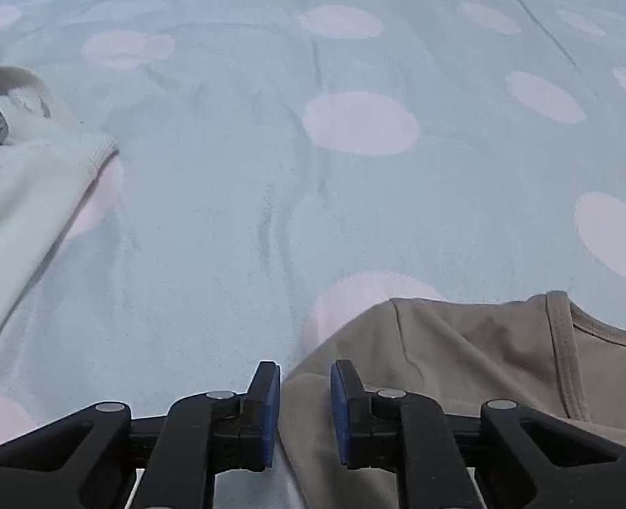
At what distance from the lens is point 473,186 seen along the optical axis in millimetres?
288

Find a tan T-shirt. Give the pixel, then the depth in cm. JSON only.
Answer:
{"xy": [609, 397], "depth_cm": 20.1}

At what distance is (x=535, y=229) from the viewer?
0.272m

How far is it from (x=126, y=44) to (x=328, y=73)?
158 millimetres

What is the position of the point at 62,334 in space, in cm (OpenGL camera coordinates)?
(-10.6, -3.4, -19.5)

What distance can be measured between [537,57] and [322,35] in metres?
0.215

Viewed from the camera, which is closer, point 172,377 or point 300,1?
point 172,377

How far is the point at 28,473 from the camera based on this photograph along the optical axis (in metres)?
0.064

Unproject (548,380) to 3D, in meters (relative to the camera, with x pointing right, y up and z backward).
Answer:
(0.101, -0.054, -0.195)

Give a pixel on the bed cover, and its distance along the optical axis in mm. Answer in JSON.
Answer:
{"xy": [305, 38], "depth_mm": 378}

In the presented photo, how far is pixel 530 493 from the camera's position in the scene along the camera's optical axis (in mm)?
65

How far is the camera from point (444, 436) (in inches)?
3.37

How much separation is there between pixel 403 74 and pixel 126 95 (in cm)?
20.0

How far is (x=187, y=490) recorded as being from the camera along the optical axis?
6.7 centimetres

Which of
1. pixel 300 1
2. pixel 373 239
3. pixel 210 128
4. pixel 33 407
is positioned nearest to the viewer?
pixel 33 407

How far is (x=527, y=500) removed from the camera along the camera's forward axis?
65mm

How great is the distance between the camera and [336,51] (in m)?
0.368

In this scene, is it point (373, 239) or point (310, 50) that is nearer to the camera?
point (373, 239)

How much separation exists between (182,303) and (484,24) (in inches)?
16.63
